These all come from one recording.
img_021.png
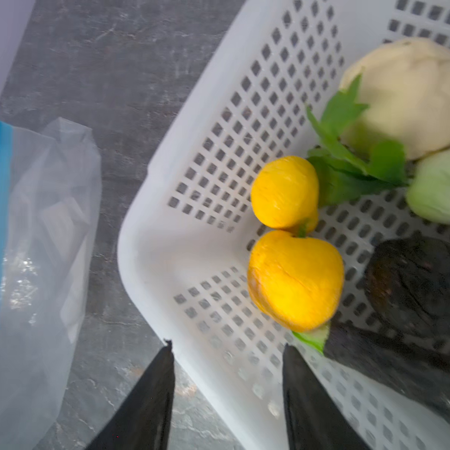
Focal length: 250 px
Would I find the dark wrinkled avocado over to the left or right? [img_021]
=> right
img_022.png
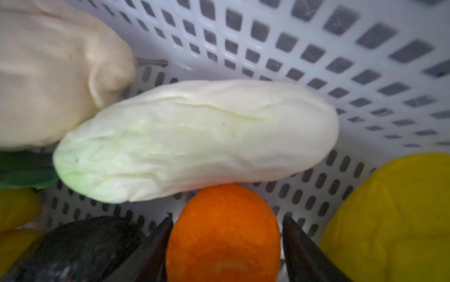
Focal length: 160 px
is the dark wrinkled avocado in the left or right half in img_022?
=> left
